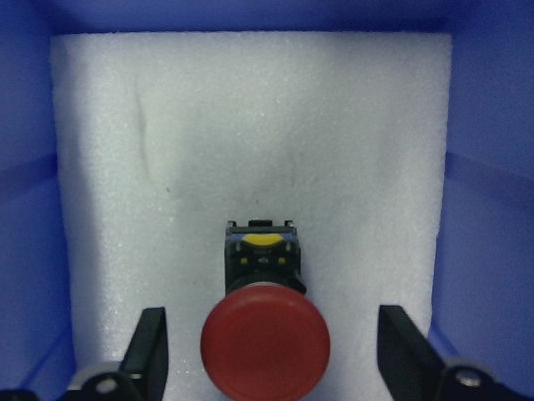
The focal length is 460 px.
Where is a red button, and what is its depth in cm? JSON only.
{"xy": [265, 336], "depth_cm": 13.3}
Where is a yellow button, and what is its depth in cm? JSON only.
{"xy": [256, 240], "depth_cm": 17.0}
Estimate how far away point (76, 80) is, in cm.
20.1
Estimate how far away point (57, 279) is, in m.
0.207
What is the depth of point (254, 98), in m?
0.201
